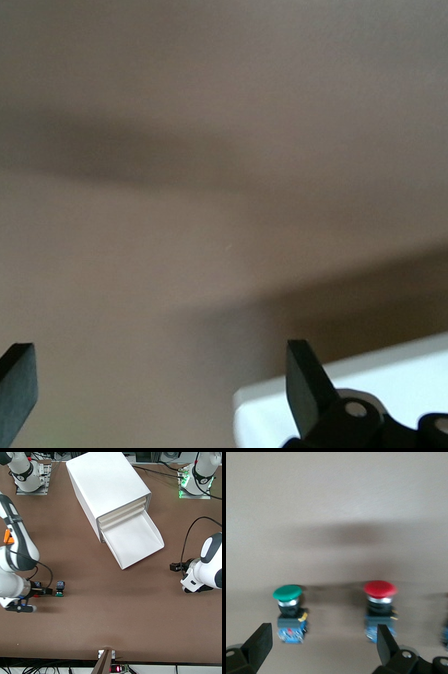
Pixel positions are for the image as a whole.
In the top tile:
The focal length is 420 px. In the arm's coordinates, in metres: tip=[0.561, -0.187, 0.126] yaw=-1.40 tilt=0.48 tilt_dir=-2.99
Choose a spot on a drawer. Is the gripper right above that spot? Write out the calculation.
Drawer: pixel (407, 388)
Going straight down, the gripper lands at: (174, 179)
Error right in the image: about 0.147 m
Error up in the image: about -0.115 m
Image right, in the arm's axes = (cos(yaw), sin(yaw)) = (cos(-1.40), sin(-1.40)) = (0.170, -0.985)
Image up, in the arm's axes = (-sin(yaw), cos(yaw)) = (0.985, 0.170)
Move = error right * image right + error up * image up = 0.147 * (0.170, -0.985) + (-0.115) * (0.985, 0.170) = (-0.088, -0.164) m
Target = tip + move = (0.561, -0.187) + (-0.088, -0.164) = (0.473, -0.351) m
Length of the move = sqrt((-0.088)^2 + (-0.164)^2) = 0.186 m
Lined up (within 0.02 m)? 0.186 >= 0.02, so no
